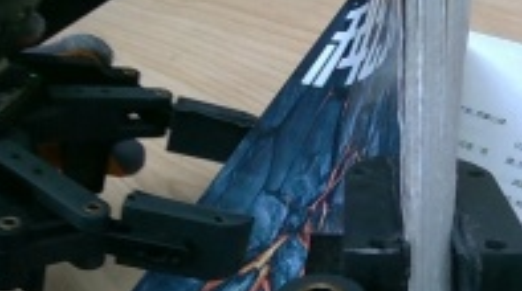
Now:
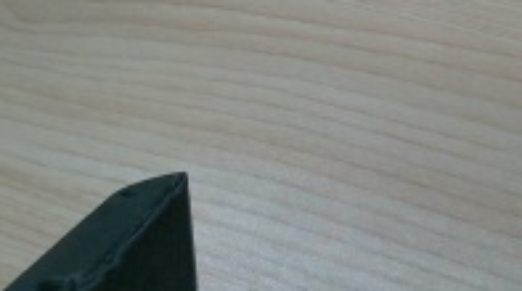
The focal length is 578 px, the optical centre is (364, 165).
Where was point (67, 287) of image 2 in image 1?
on the gripper
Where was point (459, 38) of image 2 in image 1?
out of view
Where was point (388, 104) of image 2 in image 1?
out of view
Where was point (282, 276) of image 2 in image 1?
out of view
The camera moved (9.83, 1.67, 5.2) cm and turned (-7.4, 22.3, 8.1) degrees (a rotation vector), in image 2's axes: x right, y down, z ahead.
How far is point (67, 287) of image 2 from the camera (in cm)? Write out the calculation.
Same point in image 1: it moves with the camera, so can't triangulate
Depth by eye ~ 6.1 cm
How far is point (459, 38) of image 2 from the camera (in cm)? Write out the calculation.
Same point in image 1: out of view, so can't triangulate
Depth by eye ~ 16.8 cm
